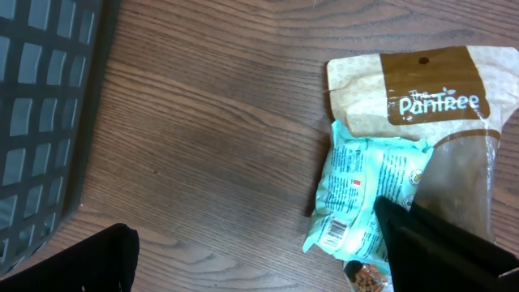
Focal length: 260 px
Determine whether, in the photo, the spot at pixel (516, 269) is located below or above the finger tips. below
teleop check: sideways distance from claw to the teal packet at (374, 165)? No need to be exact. right 9 cm
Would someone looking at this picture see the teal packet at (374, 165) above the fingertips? yes
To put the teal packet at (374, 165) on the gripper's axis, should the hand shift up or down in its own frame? down
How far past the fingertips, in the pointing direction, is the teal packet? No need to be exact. 11 cm
